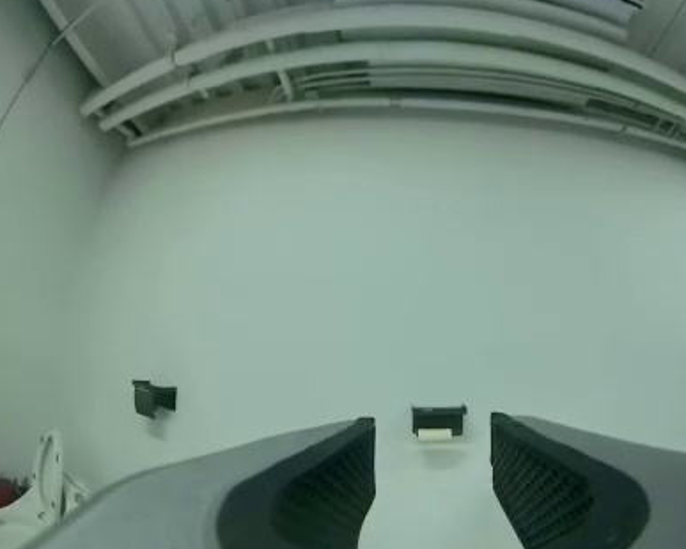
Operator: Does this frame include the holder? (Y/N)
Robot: Y
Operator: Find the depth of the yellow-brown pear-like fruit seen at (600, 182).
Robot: I don't see a yellow-brown pear-like fruit.
